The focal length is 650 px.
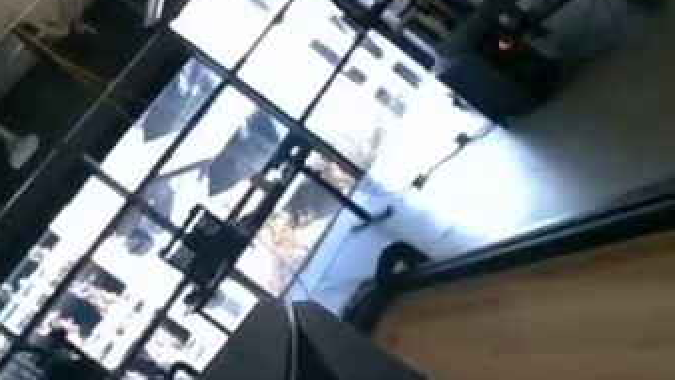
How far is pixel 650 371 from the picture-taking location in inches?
15.50

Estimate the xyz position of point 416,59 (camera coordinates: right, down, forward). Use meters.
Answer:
(0.514, -0.889, 4.615)

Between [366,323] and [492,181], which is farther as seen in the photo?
[492,181]

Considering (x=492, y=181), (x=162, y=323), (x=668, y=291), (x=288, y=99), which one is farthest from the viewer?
(x=288, y=99)

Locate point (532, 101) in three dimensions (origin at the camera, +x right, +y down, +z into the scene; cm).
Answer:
(103.9, -48.0, 376.6)

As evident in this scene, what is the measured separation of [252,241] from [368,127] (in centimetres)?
109.4

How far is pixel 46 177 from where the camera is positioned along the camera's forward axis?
430.5 cm

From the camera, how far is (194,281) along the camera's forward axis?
13.818 feet

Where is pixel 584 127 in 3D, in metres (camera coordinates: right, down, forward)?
(1.084, -0.278, 3.118)

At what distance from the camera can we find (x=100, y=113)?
442.7 centimetres

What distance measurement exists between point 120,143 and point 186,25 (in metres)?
0.956

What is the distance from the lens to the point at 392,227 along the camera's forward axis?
176.89 inches

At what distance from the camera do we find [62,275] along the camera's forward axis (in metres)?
4.182

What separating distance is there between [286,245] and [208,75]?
130.9 centimetres

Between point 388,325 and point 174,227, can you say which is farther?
point 174,227

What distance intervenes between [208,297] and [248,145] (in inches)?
41.88

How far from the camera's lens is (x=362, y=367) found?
0.081 meters

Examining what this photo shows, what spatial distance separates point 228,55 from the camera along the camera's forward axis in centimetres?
451.8

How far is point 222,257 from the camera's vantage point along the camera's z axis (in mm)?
4260

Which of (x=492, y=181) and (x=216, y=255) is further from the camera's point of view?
(x=216, y=255)

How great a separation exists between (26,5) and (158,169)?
148.8cm

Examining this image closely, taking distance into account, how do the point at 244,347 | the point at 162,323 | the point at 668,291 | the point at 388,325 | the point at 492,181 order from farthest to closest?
1. the point at 162,323
2. the point at 492,181
3. the point at 388,325
4. the point at 668,291
5. the point at 244,347

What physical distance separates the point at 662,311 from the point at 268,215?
3.990 m
